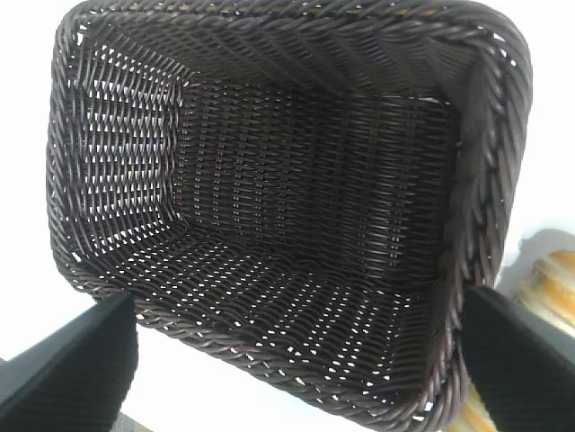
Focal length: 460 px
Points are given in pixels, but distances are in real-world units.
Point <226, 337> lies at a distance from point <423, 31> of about 168 mm.
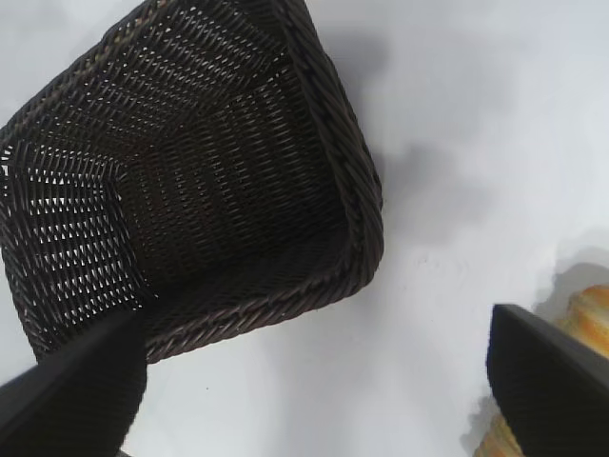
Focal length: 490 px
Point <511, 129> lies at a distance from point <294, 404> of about 237 mm.
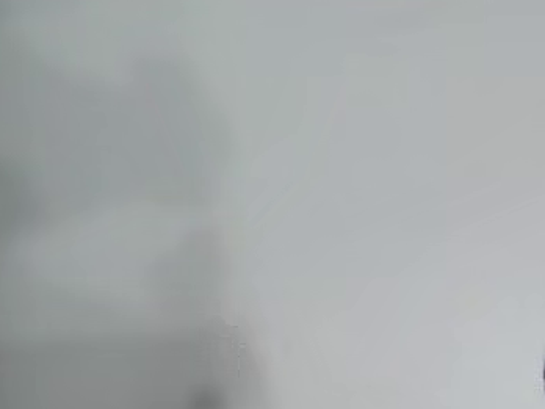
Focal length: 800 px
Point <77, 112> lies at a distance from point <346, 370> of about 168 mm.
